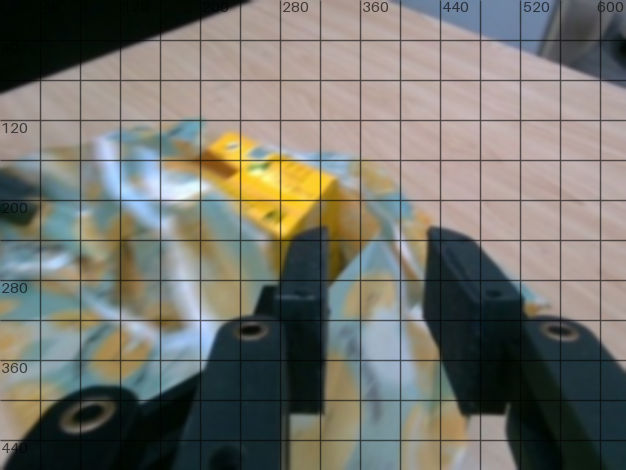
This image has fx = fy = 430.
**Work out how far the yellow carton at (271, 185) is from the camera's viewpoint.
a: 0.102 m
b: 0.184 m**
b

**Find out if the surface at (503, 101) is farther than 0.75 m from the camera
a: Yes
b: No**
b

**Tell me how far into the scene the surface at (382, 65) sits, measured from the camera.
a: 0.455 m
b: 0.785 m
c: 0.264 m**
a

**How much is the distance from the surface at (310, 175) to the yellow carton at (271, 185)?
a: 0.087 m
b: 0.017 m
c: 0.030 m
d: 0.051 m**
b

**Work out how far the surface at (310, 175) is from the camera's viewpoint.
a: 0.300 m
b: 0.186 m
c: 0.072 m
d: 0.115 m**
b

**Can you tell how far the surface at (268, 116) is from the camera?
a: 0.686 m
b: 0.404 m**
b

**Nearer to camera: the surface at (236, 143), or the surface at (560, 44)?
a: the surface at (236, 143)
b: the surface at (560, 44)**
a

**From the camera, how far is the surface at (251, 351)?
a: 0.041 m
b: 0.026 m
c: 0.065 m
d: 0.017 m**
c

